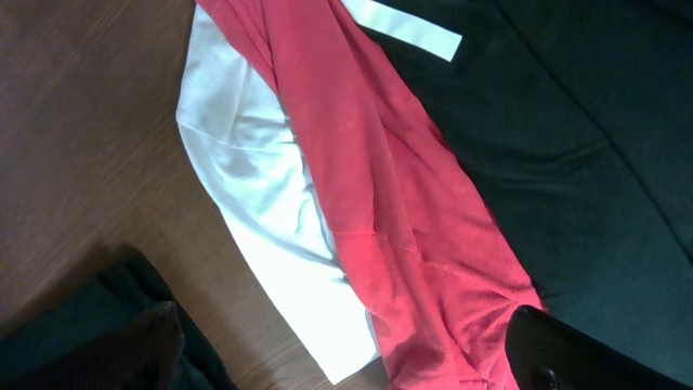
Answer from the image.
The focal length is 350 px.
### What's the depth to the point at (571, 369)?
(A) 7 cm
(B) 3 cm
A

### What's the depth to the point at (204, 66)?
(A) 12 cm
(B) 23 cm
B

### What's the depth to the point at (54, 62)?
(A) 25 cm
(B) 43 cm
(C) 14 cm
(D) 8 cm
A

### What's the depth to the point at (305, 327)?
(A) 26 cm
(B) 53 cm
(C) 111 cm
A

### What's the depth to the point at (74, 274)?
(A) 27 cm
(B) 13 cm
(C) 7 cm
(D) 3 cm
A

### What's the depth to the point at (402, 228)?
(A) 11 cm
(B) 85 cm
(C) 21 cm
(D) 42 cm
C

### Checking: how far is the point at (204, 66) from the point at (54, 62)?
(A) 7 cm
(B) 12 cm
B

